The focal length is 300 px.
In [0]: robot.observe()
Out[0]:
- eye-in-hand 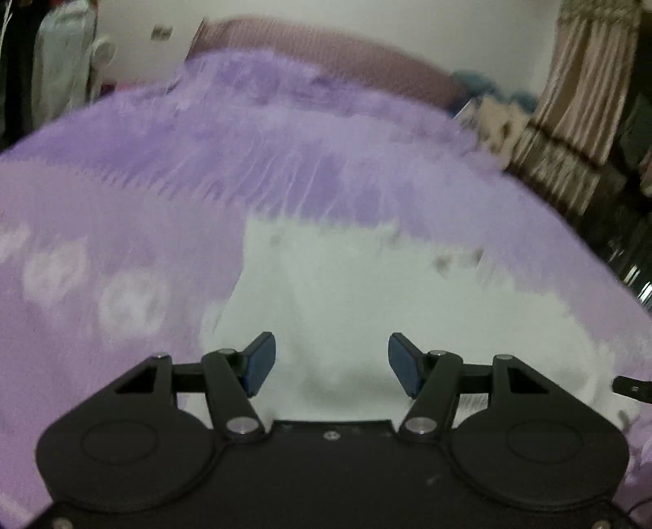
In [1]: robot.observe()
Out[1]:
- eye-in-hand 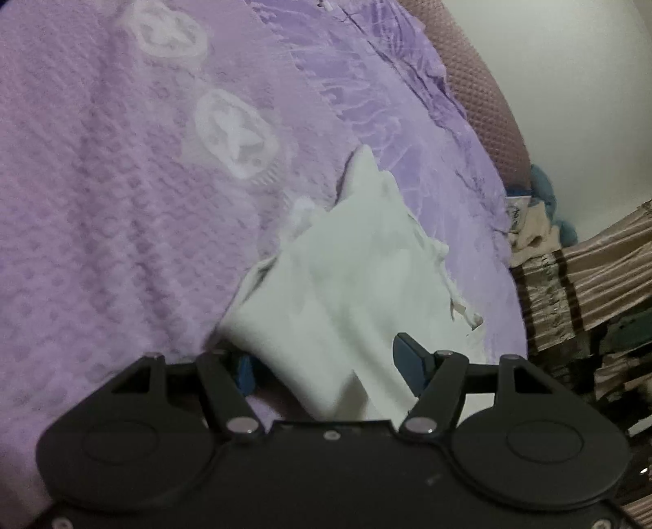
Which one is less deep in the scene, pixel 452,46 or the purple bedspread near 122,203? The purple bedspread near 122,203, I think.
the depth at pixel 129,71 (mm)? It's roughly 119 mm from the lens.
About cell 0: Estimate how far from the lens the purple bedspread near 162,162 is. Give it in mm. About 438 mm.
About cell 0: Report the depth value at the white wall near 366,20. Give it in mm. Approximately 1596 mm.
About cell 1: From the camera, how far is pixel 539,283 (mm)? Close to 1702 mm.
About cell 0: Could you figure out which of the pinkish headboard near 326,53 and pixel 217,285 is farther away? the pinkish headboard near 326,53
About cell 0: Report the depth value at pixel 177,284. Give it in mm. Close to 246 mm.
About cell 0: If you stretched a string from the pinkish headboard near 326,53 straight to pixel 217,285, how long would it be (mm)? Roughly 1833 mm in a straight line.
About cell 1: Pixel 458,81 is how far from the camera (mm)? I'd say 1455 mm.
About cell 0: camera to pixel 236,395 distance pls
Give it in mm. It's about 74 mm away.
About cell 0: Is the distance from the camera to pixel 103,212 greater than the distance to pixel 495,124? no
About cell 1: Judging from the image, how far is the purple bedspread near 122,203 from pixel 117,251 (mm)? ~23 mm
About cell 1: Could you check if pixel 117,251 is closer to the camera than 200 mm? yes
